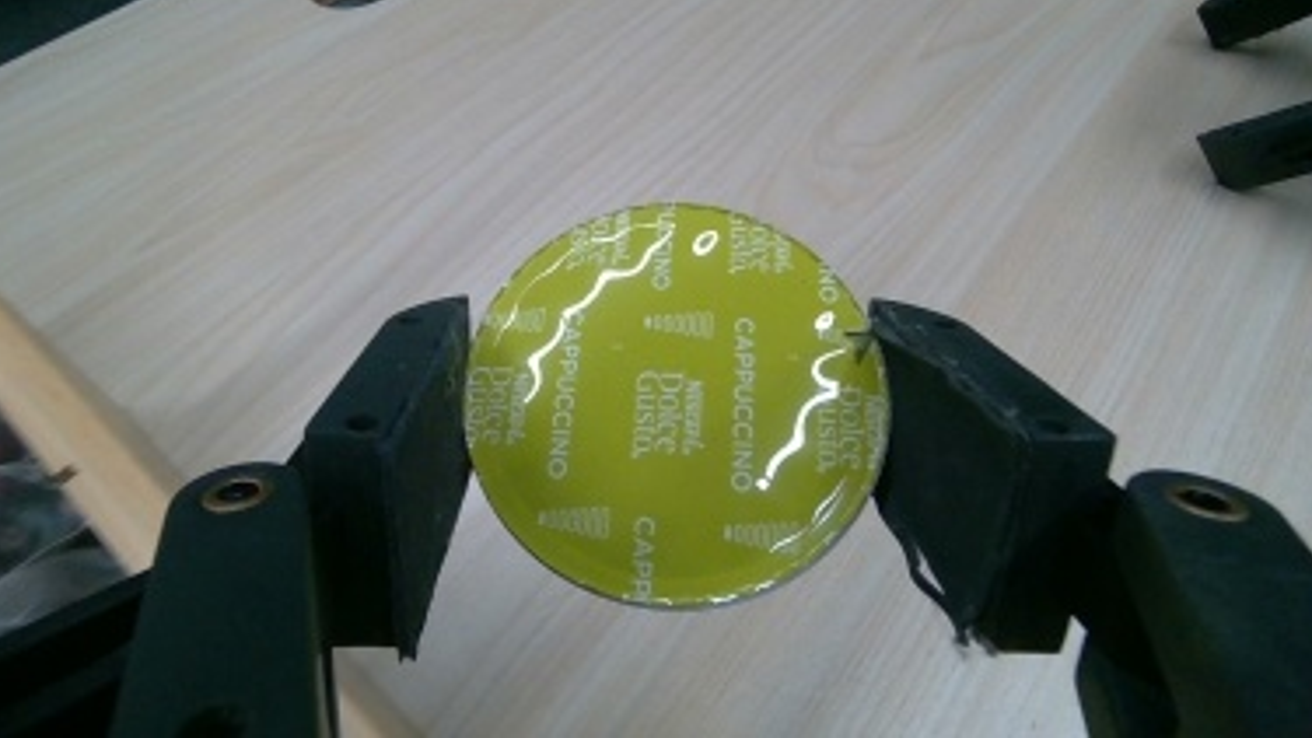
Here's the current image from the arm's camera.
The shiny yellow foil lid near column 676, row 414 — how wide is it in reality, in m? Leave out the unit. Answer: 0.047
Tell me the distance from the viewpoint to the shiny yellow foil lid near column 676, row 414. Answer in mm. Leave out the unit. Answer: 83
